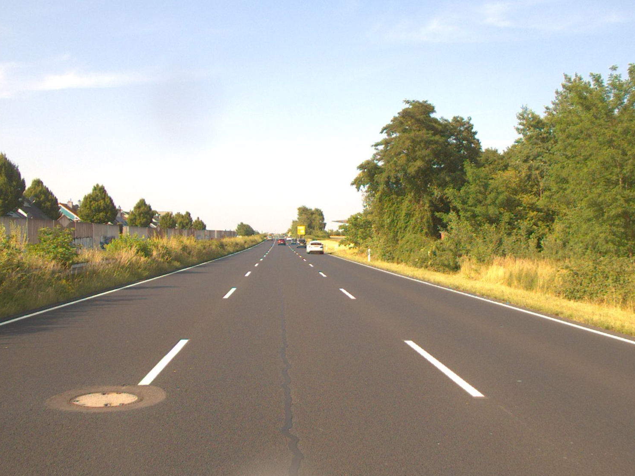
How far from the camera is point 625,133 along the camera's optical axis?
98.7 feet

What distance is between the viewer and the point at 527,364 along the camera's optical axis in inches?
353

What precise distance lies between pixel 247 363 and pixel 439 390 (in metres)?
2.53

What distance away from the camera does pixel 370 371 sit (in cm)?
832

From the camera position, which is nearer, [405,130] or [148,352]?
[148,352]

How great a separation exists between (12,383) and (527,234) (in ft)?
140

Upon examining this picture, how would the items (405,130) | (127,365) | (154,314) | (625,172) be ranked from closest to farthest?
1. (127,365)
2. (154,314)
3. (625,172)
4. (405,130)

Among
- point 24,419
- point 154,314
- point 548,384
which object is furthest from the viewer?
point 154,314

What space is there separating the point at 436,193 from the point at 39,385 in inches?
1905

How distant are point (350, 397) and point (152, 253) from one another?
2565 cm

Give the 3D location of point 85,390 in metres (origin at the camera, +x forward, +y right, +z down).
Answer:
(7.04, -2.38, 1.49)

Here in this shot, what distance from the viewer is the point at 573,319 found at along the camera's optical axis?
48.7 feet

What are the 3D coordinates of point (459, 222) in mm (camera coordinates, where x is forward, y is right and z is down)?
(46690, 9518, -963)

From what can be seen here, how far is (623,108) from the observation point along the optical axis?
1264 inches

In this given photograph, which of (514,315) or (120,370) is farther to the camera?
(514,315)

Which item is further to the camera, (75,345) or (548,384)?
(75,345)

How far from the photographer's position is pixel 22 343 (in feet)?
33.0

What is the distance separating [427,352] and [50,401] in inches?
207

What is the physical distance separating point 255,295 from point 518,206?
32309mm

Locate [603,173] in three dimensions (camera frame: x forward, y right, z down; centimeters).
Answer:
(3130, 1273, -277)

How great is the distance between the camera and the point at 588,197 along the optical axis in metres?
30.4

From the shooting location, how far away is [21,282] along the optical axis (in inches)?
649

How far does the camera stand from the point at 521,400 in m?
6.93
